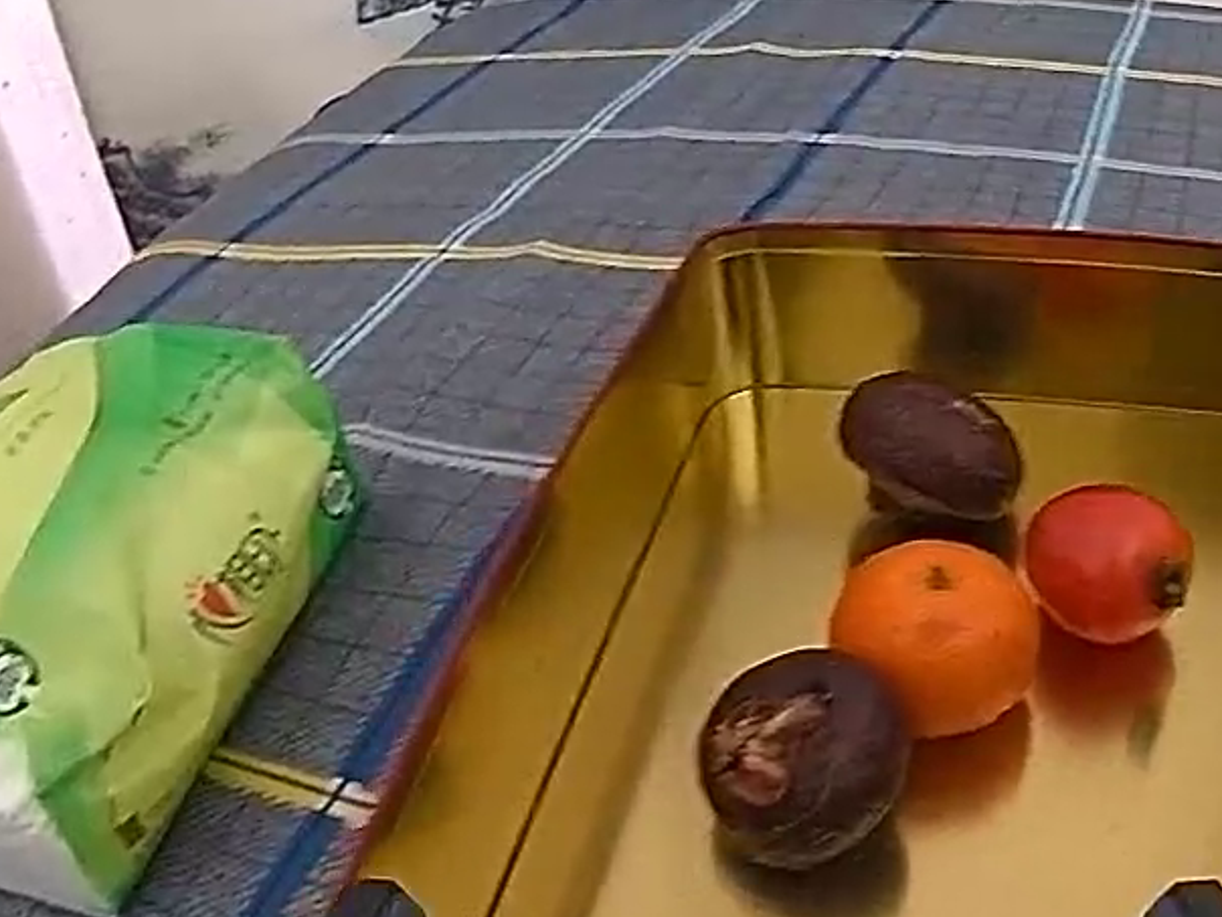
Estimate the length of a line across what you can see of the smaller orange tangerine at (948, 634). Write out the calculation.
Actual span ≈ 3.7 cm
Edges: (876, 554), (1015, 710)
Span in the image = √((1015 - 876)² + (710 - 554)²) = 209 px
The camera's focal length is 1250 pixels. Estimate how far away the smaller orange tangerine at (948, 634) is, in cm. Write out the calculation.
Depth = focal length · actual span / span in the image = 1250 · 3.7 / 209 = 22.1 cm
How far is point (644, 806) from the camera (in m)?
0.23
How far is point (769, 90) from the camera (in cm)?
50.9
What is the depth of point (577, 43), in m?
0.59
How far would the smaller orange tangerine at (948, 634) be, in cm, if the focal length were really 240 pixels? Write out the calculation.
Depth = focal length · actual span / span in the image = 240 · 3.7 / 209 = 4.2 cm
